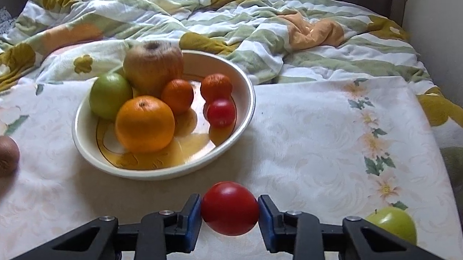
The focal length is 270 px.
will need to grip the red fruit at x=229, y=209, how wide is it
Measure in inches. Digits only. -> 1
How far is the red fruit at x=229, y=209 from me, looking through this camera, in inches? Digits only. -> 5
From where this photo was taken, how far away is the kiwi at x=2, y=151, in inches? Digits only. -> 9
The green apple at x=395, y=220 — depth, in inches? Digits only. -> 6
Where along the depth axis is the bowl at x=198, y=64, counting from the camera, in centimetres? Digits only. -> 34
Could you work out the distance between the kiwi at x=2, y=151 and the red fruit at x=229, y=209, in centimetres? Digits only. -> 28
